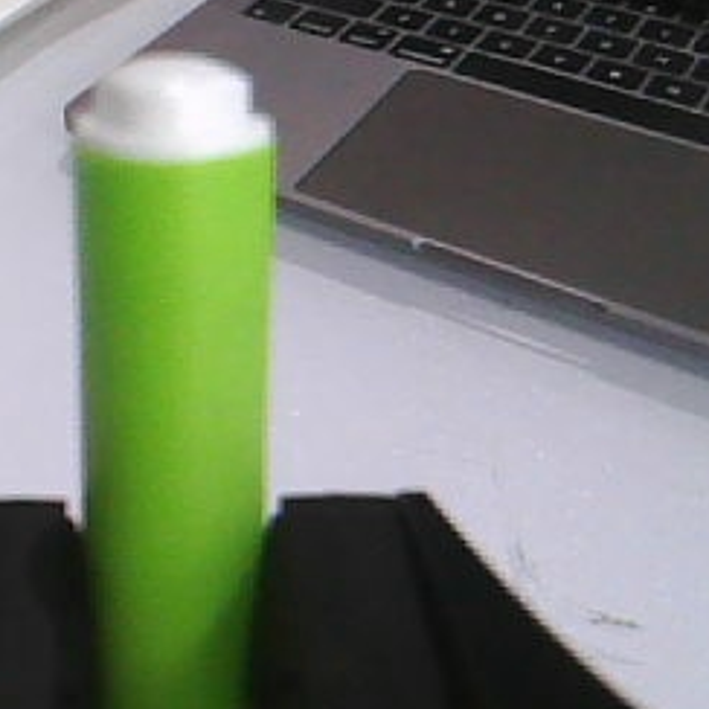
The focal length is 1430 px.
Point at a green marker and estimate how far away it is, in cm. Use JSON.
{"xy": [175, 158], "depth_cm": 9.3}
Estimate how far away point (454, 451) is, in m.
0.347
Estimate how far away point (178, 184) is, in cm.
9.4
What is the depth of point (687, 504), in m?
0.332
